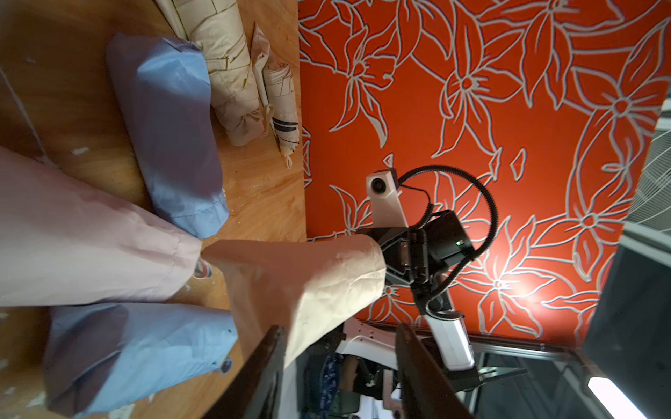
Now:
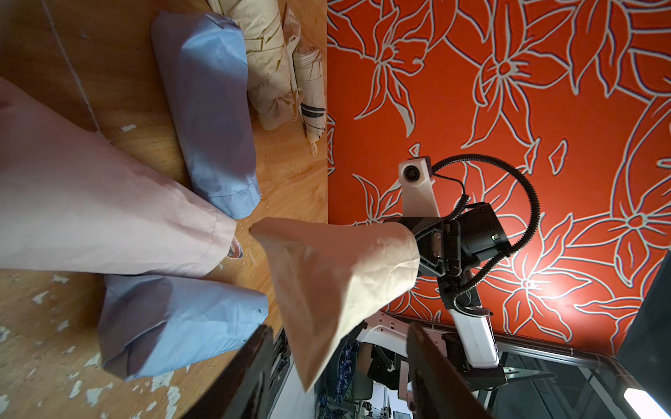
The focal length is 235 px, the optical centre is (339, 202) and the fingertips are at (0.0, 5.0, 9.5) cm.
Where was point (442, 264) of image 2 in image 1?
[410, 272]
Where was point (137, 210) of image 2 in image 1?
[86, 237]
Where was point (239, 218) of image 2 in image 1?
[205, 237]
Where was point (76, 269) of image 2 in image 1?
[16, 304]
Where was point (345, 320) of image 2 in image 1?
[298, 336]
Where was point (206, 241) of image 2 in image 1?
[167, 263]
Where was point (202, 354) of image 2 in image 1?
[164, 383]
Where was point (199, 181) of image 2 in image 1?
[160, 201]
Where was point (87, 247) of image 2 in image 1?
[29, 279]
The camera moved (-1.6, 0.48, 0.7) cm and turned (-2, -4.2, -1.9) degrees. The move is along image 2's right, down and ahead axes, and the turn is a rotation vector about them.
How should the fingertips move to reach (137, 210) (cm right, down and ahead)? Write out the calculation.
In image 1: (86, 237)
Lens distortion: small
Corrected for the turn = (86, 237) rotated by (2, 4.2, 1.9) degrees = (121, 219)
Shift in x = 121 - 137 = -16 px
Pixels from centre = 121 - 339 = -218 px
Depth = (focal length * move right - pixels from centre * move ahead) / shift = (235 * (-1.6) - (-218) * 0.7) / (-16) = (-376 - (-152.6)) / (-16) = -223.4 / (-16) = 14.0 cm
Right of the camera = (x - centre x) * depth / focal length = (137 - 339) * 14.0 / 235 = -12.0 cm
Down from the camera = (y - centre y) * depth / focal length = (210 - 202) * 14.0 / 235 = 0.5 cm
From the fingertips = (right, down, depth) - fingertips = (-12.0, 0.5, 14.0) - (0.0, 5.0, 9.5) = (-12.0, -4.5, 4.5) cm
Would the fingertips close on that exact spot? no
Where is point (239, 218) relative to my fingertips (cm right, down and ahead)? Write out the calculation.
In image 1: (205, 237)
Lens distortion: small
Corrected for the turn = (205, 237) rotated by (2, 4.2, 1.9) degrees = (227, 224)
Shift in x = 227 - 239 = -12 px
Pixels from centre = 227 - 339 = -112 px
Depth = (focal length * move right - pixels from centre * move ahead) / shift = (235 * (-1.6) - (-112) * 0.7) / (-12) = (-376 - (-78.4)) / (-12) = -297.6 / (-12) = 24.8 cm
Right of the camera ≈ -10.5 cm
Down from the camera ≈ 1.5 cm
From the fingertips = (right, down, depth) - fingertips = (-10.5, 1.5, 24.8) - (0.0, 5.0, 9.5) = (-10.5, -3.5, 15.3) cm
Would the fingertips close on that exact spot? no
